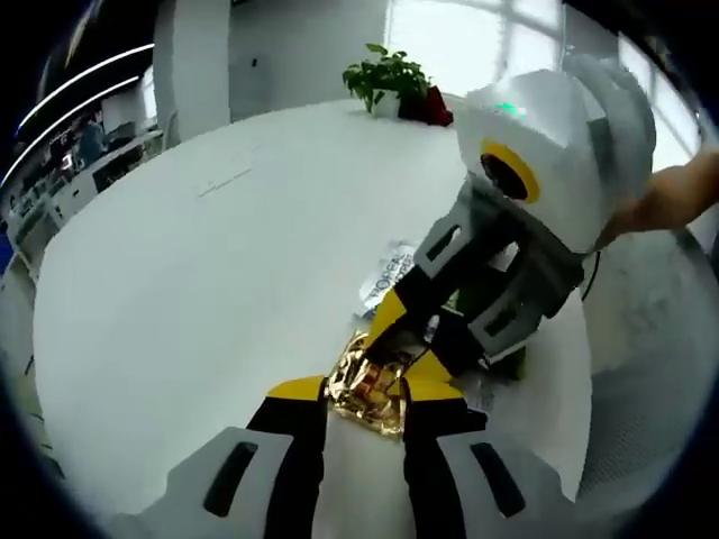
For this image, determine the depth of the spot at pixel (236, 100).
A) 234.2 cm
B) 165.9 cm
A)
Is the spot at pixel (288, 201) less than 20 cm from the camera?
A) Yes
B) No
B)
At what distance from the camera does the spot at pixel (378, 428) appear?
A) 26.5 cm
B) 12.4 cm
B)
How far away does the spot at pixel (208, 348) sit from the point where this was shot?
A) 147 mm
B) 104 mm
A)
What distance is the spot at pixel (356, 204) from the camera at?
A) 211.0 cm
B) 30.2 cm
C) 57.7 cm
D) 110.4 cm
B)
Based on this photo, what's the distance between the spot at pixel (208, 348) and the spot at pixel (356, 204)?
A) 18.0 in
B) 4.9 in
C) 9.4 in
C)
